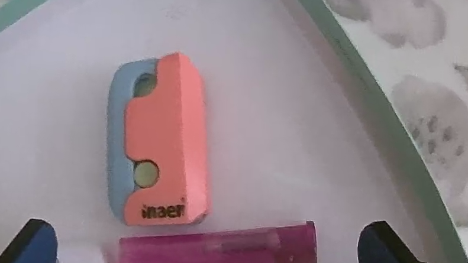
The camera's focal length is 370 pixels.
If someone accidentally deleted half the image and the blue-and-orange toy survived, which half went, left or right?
right
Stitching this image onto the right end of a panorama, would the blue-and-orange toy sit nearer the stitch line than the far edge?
yes
